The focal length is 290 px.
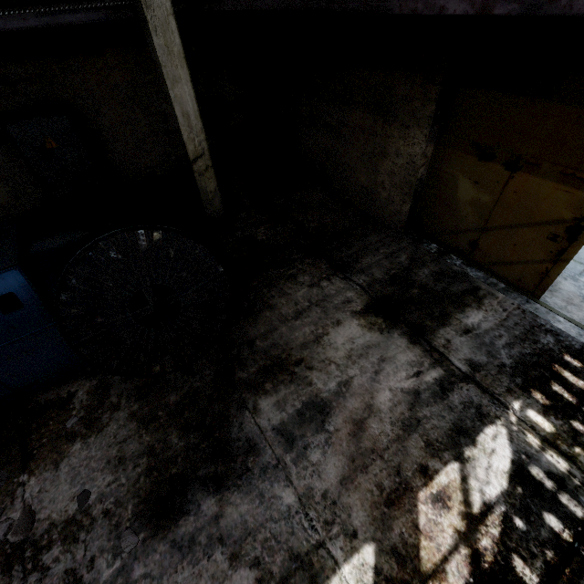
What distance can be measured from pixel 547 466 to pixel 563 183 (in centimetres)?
372

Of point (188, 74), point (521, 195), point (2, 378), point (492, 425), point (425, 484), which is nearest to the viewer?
point (425, 484)

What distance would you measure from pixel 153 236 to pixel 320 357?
2.90 metres

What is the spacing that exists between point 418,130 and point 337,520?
19.8 ft

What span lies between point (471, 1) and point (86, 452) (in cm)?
592

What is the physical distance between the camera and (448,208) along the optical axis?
575 centimetres

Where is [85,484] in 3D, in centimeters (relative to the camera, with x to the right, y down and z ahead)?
(-251, 235, 355)

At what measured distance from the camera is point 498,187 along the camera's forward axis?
4824 millimetres

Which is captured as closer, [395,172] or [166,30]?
[166,30]

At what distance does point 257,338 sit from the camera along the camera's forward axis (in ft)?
16.0

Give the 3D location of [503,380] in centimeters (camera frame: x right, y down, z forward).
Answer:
(299, 126, 413)

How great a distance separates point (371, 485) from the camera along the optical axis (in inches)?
133

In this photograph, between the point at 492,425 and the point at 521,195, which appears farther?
the point at 521,195

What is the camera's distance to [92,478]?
3596 millimetres

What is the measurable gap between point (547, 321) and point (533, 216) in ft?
5.65

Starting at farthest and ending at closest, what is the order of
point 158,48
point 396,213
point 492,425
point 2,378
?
point 396,213
point 158,48
point 2,378
point 492,425

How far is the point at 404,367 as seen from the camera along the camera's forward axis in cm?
437

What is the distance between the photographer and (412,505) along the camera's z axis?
10.6ft

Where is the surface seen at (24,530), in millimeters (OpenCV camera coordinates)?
(-3002, 2675, 3273)

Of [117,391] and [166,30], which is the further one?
[166,30]

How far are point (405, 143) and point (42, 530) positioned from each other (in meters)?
7.75

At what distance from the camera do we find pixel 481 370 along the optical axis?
14.0 feet

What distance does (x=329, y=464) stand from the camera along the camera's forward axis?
3.54 metres
